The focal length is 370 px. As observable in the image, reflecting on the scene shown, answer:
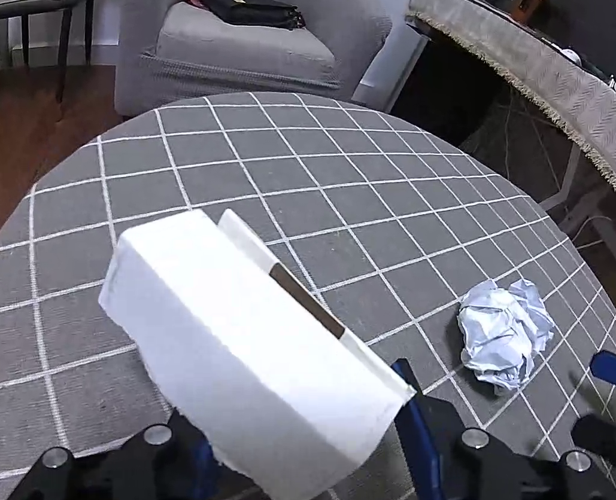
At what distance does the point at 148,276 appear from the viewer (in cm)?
7.5

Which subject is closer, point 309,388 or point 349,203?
point 309,388

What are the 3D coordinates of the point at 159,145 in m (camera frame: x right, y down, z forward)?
(-0.088, -0.063, 0.199)

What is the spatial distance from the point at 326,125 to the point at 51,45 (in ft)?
5.121

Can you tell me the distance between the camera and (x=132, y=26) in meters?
0.690

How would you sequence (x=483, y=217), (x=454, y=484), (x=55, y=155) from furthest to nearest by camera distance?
(x=55, y=155), (x=483, y=217), (x=454, y=484)

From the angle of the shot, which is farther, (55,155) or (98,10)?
(98,10)

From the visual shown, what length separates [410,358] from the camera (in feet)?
0.525

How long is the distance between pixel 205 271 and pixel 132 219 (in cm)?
10.1

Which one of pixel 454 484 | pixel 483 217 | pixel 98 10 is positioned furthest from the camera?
pixel 98 10

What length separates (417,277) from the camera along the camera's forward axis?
0.198m

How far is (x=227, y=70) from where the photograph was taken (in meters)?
0.849

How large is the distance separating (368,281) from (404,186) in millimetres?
104

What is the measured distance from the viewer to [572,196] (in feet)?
3.160

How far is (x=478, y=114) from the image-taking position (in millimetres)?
1483

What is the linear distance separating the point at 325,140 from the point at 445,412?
8.51 inches

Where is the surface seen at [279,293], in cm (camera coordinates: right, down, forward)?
(-0.7, 1.0, 8.7)

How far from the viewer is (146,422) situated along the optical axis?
0.347 feet

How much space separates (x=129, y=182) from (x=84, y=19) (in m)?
1.491

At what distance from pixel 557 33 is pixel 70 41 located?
79.39 inches

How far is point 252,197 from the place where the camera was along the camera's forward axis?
0.196 meters

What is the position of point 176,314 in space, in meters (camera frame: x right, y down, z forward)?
(-0.028, 0.013, 0.073)
